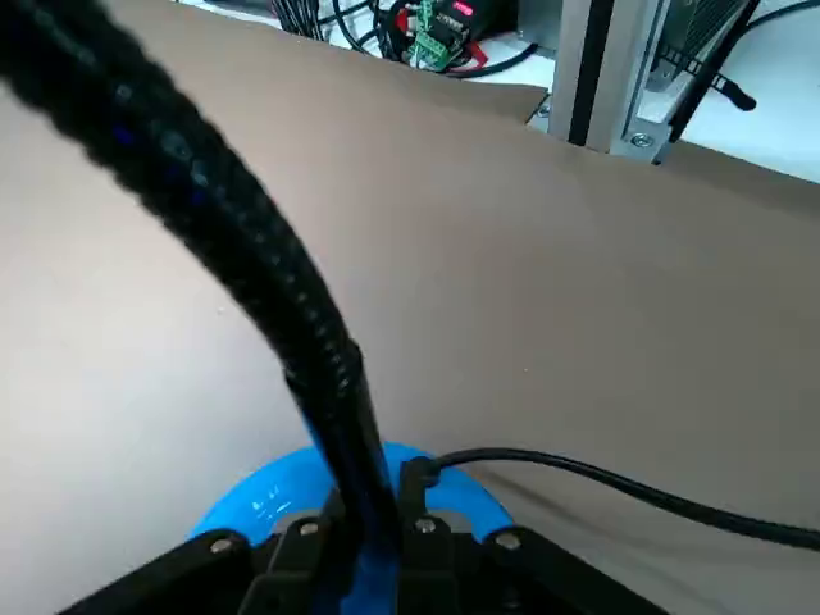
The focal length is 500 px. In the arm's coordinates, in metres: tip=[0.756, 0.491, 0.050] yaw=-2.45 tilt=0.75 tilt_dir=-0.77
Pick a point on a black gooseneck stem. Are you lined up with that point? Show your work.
Black gooseneck stem: pixel (244, 244)
Going straight down, the gripper lands at: (384, 483)
Error right in the image ≈ 0.005 m, ignoring height (the point only appears left of the landing spot because of the viewpoint)
Error up in the image ≈ -0.010 m, ignoring height (the point only appears above the landing spot because of the viewpoint)
Image right, in the arm's axes = (cos(yaw), sin(yaw)) = (cos(-2.45), sin(-2.45)) = (-0.770, -0.638)
Image up, in the arm's axes = (-sin(yaw), cos(yaw)) = (0.638, -0.770)
Move = error right × image right + error up × image up = 0.005 × (-0.770, -0.638) + (-0.010) × (0.638, -0.770) = (-0.010, 0.005) m
Target = tip + move = (0.756, 0.491) + (-0.010, 0.005) = (0.746, 0.496) m
Distance to move = √((-0.010)² + 0.005²) = 0.011 m
Lined up (within 0.02 m)? 0.011 < 0.02, so yes
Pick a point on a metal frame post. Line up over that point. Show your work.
Metal frame post: pixel (601, 64)
Going straight down, the gripper lands at: (384, 483)
Error right in the image ≈ 0.104 m
Error up in the image ≈ 0.185 m
Image right, in the arm's axes = (cos(yaw), sin(yaw)) = (cos(-2.45), sin(-2.45)) = (-0.770, -0.638)
Image up, in the arm's axes = (-sin(yaw), cos(yaw)) = (0.638, -0.770)
Move = error right × image right + error up × image up = 0.104 × (-0.770, -0.638) + 0.185 × (0.638, -0.770) = (0.038, -0.209) m
Target = tip + move = (0.756, 0.491) + (0.038, -0.209) = (0.794, 0.282) m
Distance to move = √(0.038² + (-0.209)²) = 0.212 m
Already lined up (within 0.02 m)? 0.212 ≥ 0.02, so no
